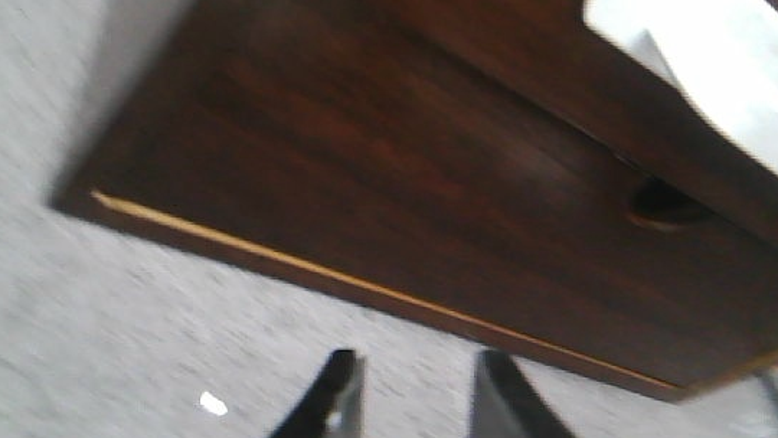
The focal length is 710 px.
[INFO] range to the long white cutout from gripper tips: 0.111 m
